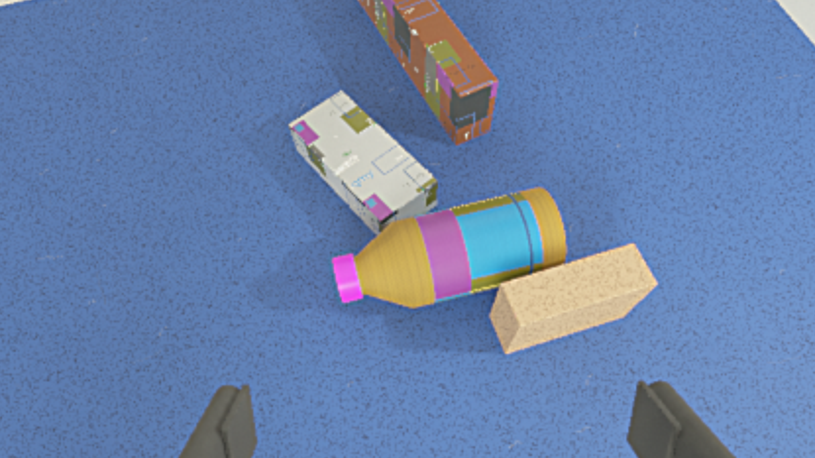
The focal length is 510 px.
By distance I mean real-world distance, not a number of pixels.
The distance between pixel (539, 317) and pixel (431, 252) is 7 cm.
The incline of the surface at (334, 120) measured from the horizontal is 0 degrees.
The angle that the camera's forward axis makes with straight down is 30 degrees.
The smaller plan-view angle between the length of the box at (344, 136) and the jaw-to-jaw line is 51 degrees.
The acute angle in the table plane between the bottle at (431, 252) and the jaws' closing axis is 13 degrees.
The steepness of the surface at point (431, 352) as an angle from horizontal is 0 degrees.
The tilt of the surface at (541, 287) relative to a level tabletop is 0 degrees.
